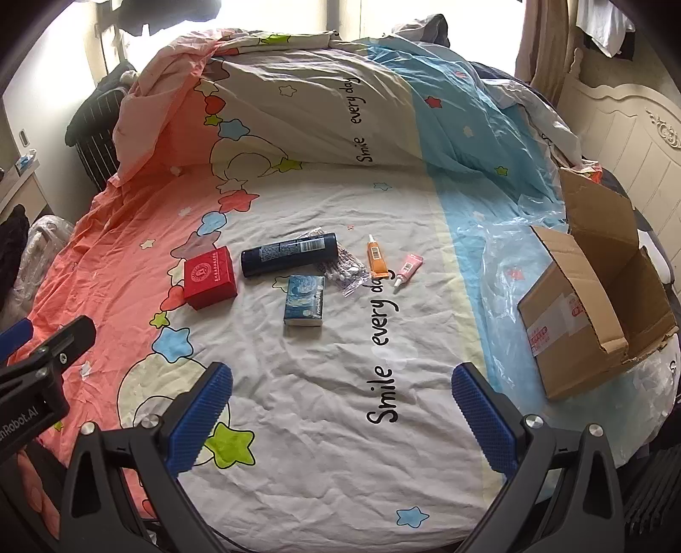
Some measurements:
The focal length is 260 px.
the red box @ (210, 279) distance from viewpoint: 12.2 inches
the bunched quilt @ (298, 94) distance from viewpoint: 15.9 inches
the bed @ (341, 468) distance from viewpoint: 8.8 inches
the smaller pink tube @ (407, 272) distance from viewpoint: 14.0 inches
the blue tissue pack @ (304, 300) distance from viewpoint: 12.1 inches
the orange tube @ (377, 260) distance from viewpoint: 14.3 inches
